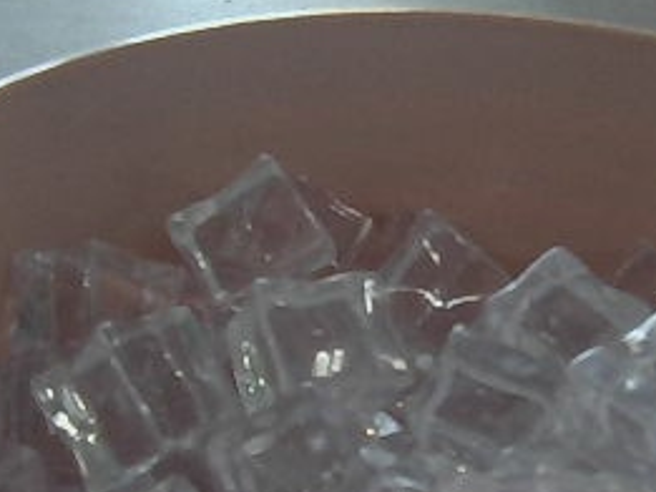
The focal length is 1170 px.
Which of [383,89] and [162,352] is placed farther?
[383,89]

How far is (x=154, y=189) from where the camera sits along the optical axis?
252mm

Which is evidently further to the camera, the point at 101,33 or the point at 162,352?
the point at 101,33

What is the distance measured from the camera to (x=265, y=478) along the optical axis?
0.179 m

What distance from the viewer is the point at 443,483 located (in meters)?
0.167

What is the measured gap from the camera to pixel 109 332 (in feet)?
0.721

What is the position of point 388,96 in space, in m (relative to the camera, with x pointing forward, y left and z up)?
(0.258, -0.013, 0.032)

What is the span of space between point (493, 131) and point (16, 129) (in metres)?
0.098

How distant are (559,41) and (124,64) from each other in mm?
89

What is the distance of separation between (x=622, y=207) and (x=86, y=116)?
0.111 meters

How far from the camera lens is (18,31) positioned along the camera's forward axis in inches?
19.39

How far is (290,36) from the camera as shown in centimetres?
25.4

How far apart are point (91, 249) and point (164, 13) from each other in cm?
28.8

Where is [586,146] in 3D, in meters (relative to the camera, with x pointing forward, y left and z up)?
(0.245, -0.054, 0.021)

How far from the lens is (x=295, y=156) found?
25.9cm

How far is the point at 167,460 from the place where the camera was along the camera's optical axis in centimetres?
19.0

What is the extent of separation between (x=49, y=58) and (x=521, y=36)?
0.269m

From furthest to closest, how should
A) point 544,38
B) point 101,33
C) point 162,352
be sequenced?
point 101,33
point 544,38
point 162,352

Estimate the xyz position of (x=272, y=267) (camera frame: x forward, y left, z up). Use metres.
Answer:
(0.246, 0.011, -0.005)

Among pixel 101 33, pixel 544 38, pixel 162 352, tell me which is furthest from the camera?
pixel 101 33

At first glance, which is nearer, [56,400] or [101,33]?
[56,400]

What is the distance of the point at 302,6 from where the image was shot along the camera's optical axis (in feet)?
1.705

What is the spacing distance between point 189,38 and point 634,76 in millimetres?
91
